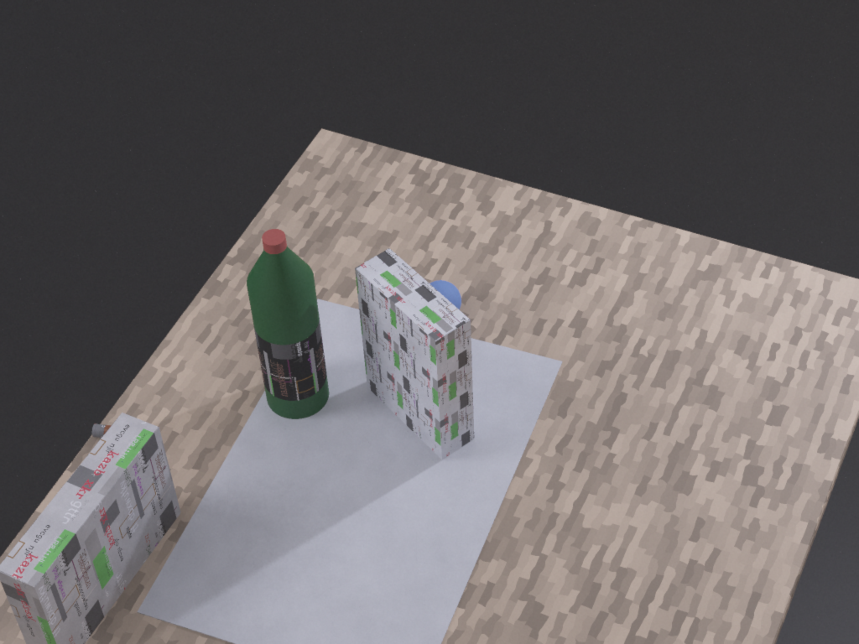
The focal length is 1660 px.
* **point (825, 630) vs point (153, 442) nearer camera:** point (153, 442)
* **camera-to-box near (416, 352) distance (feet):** 7.0
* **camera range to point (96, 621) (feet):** 6.8
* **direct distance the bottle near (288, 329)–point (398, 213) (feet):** 1.5
